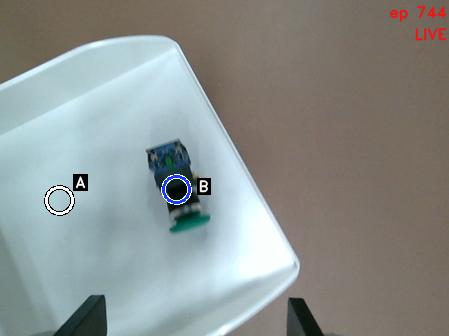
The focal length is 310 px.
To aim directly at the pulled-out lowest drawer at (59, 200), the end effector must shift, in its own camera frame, up.
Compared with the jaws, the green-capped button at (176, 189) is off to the left.
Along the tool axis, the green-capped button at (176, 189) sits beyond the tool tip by 13.3 centimeters.
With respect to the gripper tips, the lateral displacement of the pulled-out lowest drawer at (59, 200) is 15.5 centimeters to the left.
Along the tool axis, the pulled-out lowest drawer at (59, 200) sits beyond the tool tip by 16.2 centimeters.
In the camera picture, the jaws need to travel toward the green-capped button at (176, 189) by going up.
